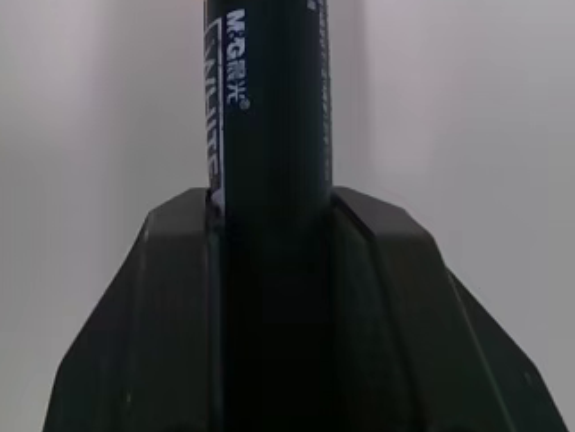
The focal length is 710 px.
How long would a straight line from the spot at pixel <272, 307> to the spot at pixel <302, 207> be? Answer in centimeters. 1.2 cm
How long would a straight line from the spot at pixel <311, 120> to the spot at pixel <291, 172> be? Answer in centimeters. 0.8 cm
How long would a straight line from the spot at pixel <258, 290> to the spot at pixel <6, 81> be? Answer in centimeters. 5.5 cm
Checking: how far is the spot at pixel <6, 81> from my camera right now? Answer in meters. 0.106 m
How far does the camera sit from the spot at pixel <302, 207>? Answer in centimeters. 8.5 cm
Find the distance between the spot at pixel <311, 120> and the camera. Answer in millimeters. 89 mm
